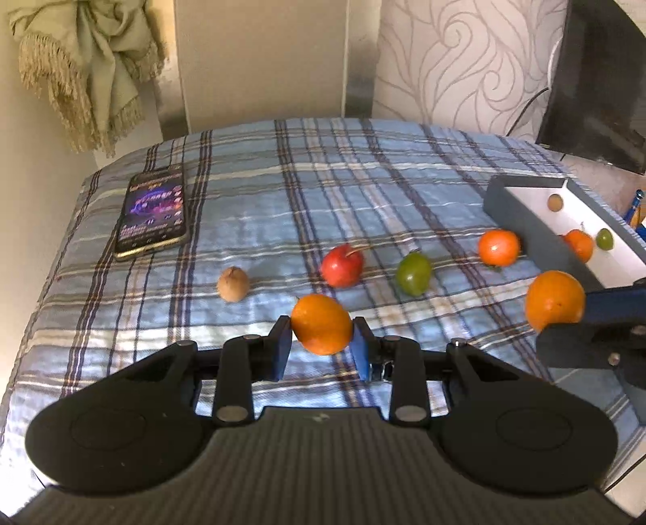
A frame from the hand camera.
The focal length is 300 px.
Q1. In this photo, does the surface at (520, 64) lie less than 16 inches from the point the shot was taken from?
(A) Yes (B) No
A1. B

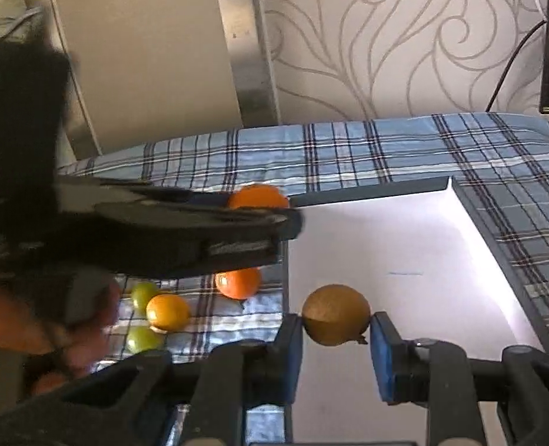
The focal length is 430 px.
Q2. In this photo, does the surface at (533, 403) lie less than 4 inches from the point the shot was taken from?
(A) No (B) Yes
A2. B

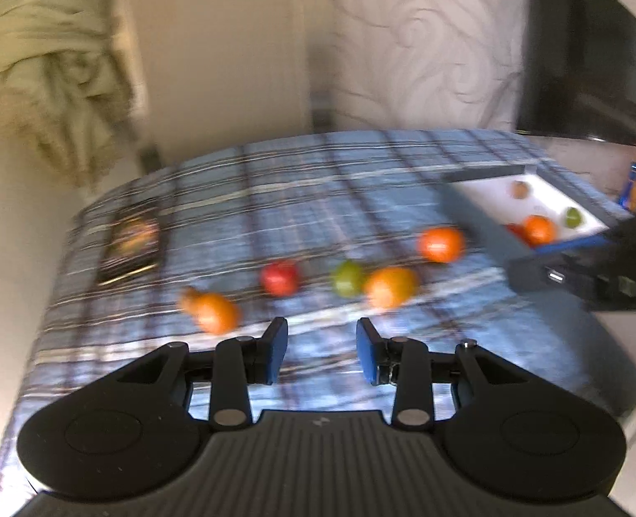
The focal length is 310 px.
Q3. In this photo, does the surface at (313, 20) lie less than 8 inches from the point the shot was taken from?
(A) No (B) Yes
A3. A

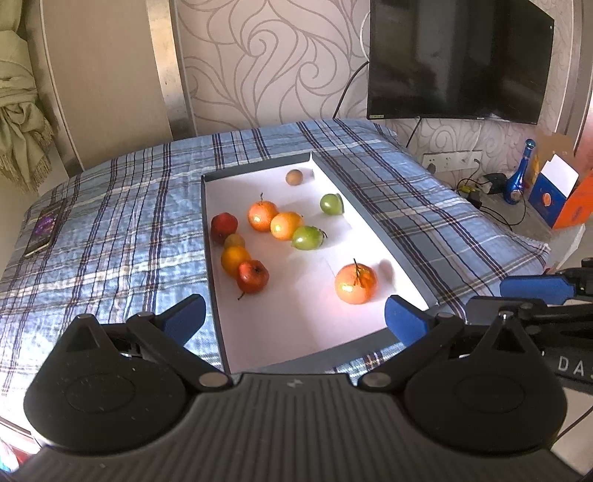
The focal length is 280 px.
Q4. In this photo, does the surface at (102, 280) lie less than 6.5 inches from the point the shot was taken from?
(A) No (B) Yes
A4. A

